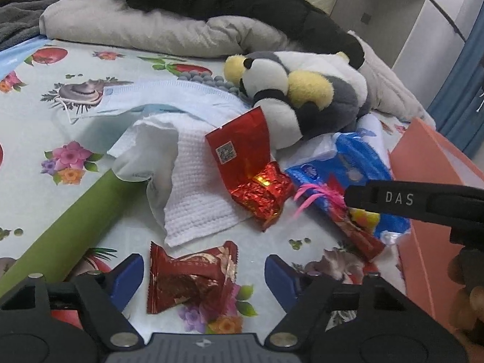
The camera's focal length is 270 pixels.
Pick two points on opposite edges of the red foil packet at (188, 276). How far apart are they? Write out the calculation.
Physical span ≈ 5.6 cm
Opposite edges: (150, 275), (235, 279)
Span in pixels = √((235 − 150)² + (279 − 275)²) = 85 px
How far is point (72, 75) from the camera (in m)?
0.324
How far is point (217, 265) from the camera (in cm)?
16.4
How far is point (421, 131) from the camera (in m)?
0.278
